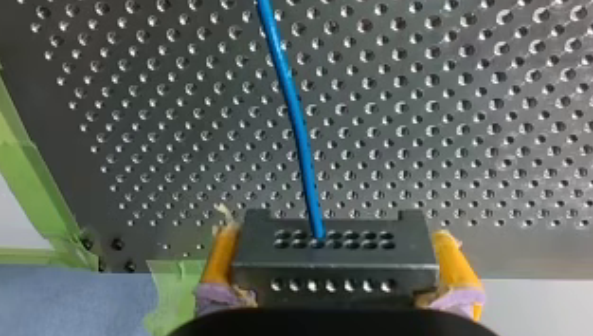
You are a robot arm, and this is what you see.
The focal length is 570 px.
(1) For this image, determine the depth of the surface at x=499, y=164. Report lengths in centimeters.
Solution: 39.1 cm
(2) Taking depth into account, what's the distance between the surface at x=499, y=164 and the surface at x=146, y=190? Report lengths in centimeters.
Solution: 27.0 cm
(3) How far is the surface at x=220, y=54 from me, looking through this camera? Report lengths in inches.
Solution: 14.4 in
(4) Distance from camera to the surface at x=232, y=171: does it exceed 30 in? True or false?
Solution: false
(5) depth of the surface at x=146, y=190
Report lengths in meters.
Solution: 0.462 m
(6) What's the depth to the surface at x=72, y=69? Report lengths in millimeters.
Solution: 396 mm
